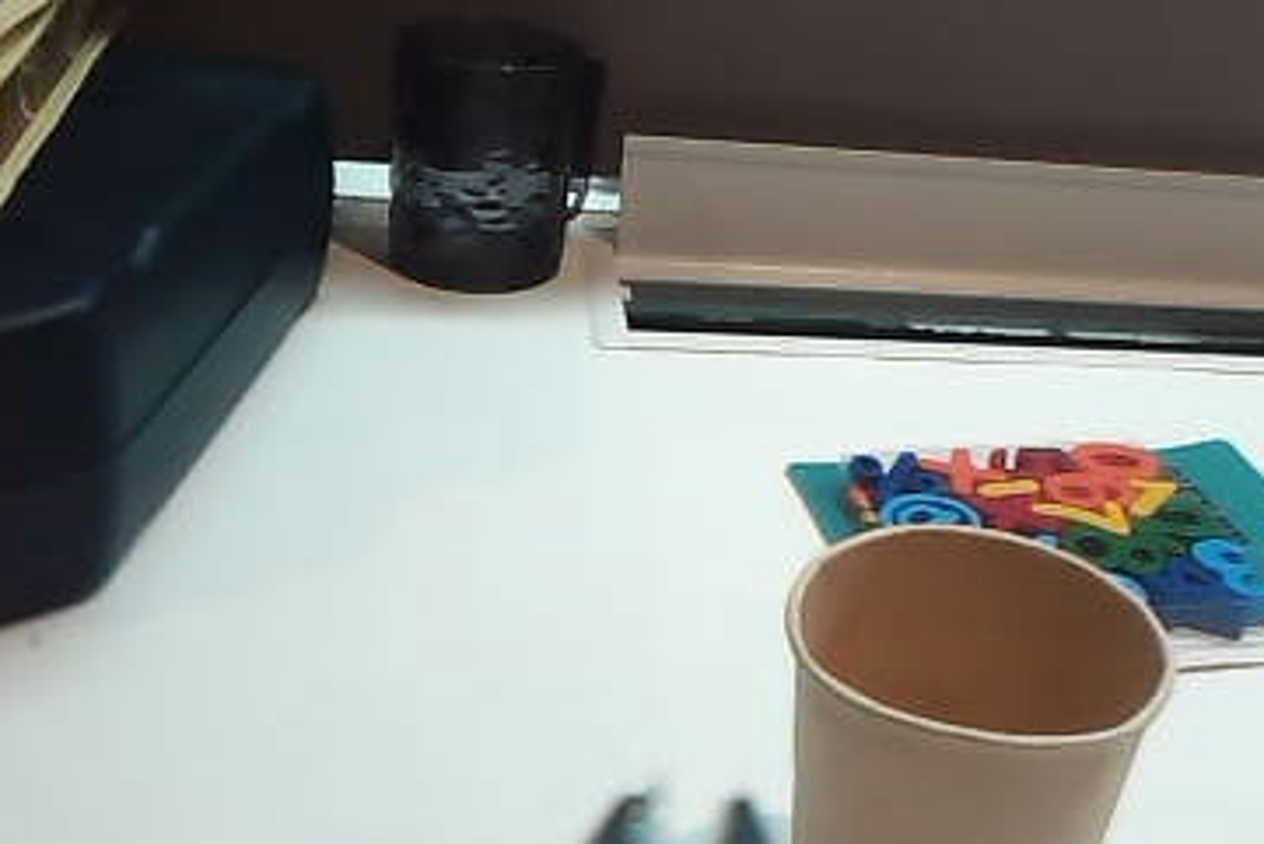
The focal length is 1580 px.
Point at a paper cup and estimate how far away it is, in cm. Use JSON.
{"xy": [975, 674], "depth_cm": 35.1}
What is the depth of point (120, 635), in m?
0.42
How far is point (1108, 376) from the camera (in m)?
0.67
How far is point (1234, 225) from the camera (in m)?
0.79
